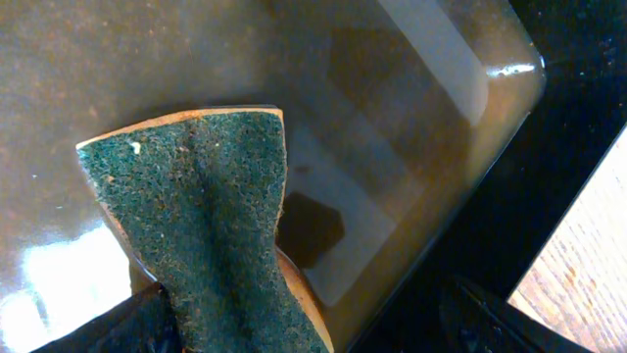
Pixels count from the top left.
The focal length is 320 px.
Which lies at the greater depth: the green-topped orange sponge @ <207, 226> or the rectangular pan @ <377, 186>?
The rectangular pan.

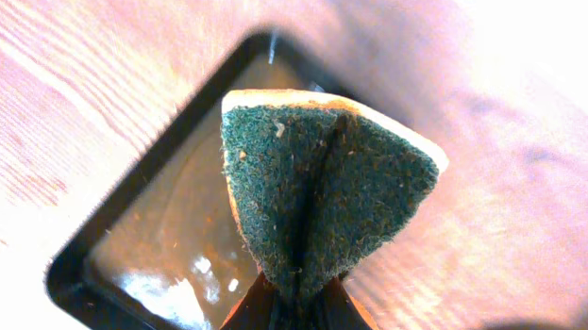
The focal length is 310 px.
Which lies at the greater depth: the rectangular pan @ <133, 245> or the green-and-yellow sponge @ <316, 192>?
The rectangular pan.

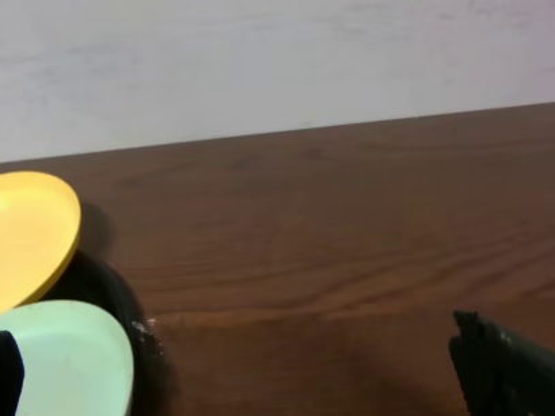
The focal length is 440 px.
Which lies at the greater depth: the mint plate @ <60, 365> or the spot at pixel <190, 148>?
The spot at pixel <190, 148>.

